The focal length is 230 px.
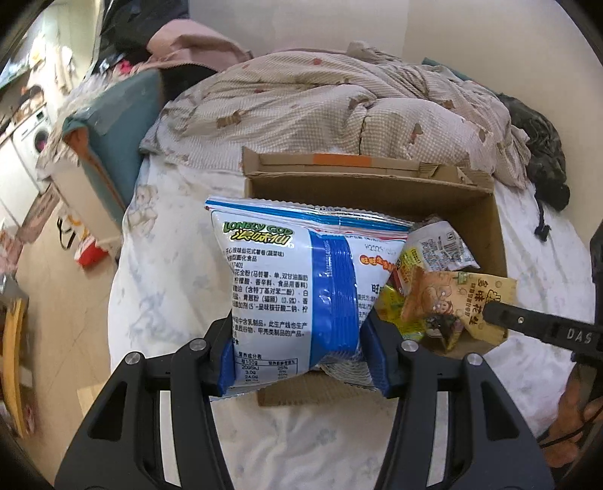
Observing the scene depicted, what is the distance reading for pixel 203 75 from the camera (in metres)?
0.586

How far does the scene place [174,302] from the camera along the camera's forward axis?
26.4cm

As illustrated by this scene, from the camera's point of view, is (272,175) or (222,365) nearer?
(222,365)

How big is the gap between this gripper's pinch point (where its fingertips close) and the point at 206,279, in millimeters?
207

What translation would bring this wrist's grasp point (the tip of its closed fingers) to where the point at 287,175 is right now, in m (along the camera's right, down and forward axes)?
(-0.012, -0.087, 0.046)

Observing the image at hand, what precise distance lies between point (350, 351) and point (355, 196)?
17.2cm

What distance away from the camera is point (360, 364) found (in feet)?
0.297

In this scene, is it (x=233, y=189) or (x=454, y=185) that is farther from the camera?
(x=233, y=189)

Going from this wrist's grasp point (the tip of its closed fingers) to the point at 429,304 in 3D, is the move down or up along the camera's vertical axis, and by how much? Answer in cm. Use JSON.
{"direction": "down", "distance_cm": 2.3}

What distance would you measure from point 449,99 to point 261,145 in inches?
20.38

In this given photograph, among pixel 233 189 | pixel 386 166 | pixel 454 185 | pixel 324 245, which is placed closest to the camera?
pixel 324 245

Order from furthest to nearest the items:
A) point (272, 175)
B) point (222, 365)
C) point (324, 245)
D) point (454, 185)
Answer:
point (454, 185)
point (272, 175)
point (324, 245)
point (222, 365)

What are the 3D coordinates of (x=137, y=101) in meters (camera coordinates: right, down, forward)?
(-0.399, -0.338, 0.374)

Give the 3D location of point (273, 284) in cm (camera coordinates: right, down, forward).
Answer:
(-1.0, 1.5, 7.9)

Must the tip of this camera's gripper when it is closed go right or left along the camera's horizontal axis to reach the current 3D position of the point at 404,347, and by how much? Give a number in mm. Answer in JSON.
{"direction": "right", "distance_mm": 37}

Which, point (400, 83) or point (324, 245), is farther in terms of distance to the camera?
point (400, 83)

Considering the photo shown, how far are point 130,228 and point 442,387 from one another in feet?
1.491

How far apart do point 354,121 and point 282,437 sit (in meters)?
0.537

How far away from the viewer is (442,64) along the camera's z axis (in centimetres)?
89.4

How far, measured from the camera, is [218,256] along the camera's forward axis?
0.315 meters

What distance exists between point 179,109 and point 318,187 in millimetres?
581

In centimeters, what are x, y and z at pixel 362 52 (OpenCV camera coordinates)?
(30.4, -96.7, 86.7)

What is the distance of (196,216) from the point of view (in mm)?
359

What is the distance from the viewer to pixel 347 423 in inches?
7.64

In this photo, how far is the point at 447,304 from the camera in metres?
0.172

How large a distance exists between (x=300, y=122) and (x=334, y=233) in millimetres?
408

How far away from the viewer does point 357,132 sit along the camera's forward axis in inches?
16.90
